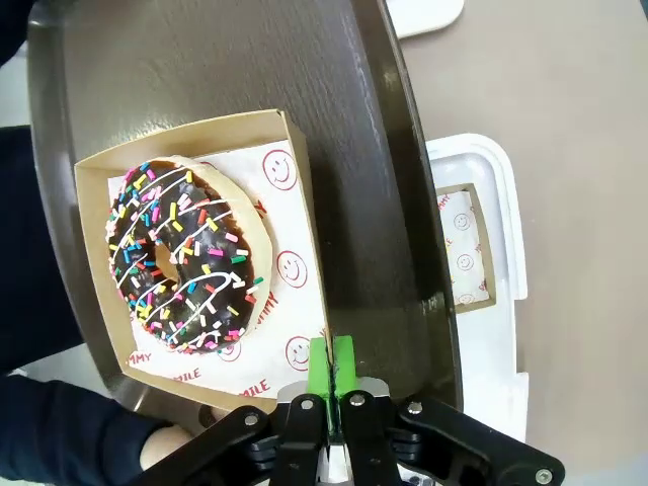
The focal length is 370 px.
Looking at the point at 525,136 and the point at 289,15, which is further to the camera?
the point at 525,136

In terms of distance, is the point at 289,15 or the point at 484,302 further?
the point at 484,302

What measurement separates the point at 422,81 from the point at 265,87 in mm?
245

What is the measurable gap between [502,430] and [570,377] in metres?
0.113

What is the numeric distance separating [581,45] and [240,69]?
36.7 centimetres

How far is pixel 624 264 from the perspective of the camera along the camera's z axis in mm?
324

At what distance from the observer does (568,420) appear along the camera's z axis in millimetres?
385

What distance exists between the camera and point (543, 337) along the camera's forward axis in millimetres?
374

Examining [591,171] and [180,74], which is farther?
[591,171]

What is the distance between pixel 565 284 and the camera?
353mm

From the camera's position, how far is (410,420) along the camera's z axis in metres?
0.094

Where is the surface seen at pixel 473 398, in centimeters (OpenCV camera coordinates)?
(18.8, 18.9, 40.6)

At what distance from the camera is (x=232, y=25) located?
171 millimetres

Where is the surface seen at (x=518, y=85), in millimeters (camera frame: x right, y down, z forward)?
(206, -171, 321)

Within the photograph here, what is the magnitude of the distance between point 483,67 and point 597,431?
51.4 centimetres

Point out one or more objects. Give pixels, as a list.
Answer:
- sprinkled chocolate donut (182,258)
- cardboard box (296,152)

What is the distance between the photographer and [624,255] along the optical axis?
0.322 metres

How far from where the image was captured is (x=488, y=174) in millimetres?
338
